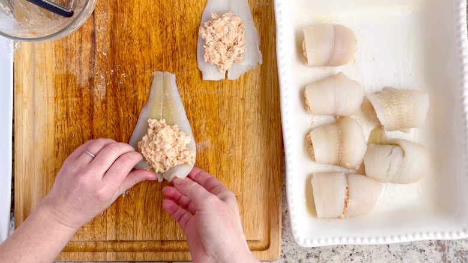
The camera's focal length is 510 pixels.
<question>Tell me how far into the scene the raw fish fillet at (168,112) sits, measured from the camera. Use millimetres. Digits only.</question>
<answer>839</answer>
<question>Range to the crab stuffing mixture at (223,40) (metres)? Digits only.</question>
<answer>0.828</answer>
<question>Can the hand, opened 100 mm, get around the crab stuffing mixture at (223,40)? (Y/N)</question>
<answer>Y</answer>
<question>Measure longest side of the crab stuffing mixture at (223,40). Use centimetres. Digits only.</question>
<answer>9.5</answer>
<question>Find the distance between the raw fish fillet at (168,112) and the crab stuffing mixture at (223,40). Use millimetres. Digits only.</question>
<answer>148</answer>
